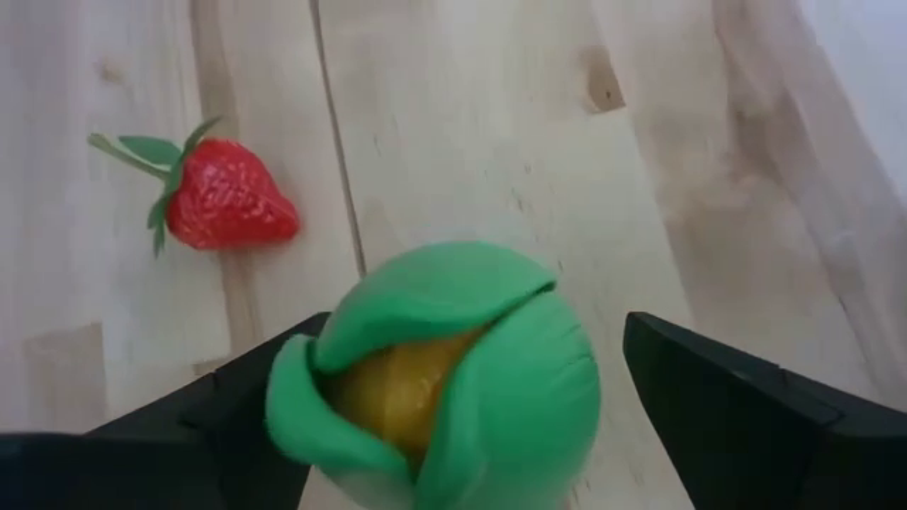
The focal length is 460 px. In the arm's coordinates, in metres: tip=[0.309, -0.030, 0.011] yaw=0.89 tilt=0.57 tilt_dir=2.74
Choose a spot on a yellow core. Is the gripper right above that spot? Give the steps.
Yellow core: pixel (440, 369)
Going straight down, the gripper lands at: (495, 332)
Gap right in the picture ≈ -0.004 m
Gap up in the picture ≈ -0.006 m
Picture right, in the arm's axes = (cos(yaw), sin(yaw)) = (cos(0.89), sin(0.89)) = (0.629, 0.777)
Picture up, in the arm's axes = (-sin(yaw), cos(yaw)) = (-0.777, 0.629)
Move = gap right × picture right + gap up × picture up = -0.004 × (0.629, 0.777) + (-0.006) × (-0.777, 0.629) = (0.002, -0.007) m
Target = tip + move = (0.309, -0.030) + (0.002, -0.007) = (0.311, -0.037) m
Length of the move = √(0.002² + (-0.007)²) = 0.007 m
Lined up (within 0.02 m)? 0.007 < 0.02, so yes
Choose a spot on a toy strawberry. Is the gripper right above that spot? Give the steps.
Toy strawberry: pixel (227, 199)
Going straight down, the gripper lands at: (495, 332)
Gap right in the picture ≈ -0.069 m
Gap up in the picture ≈ 0.034 m
Picture right, in the arm's axes = (cos(yaw), sin(yaw)) = (cos(0.89), sin(0.89)) = (0.629, 0.777)
Picture up, in the arm's axes = (-sin(yaw), cos(yaw)) = (-0.777, 0.629)
Move = gap right × picture right + gap up × picture up = -0.069 × (0.629, 0.777) + 0.034 × (-0.777, 0.629) = (-0.070, -0.032) m
Target = tip + move = (0.309, -0.030) + (-0.070, -0.032) = (0.239, -0.062) m
Length of the move = √((-0.070)² + (-0.032)²) = 0.077 m
Lined up (within 0.02 m)? 0.077 ≥ 0.02, so no
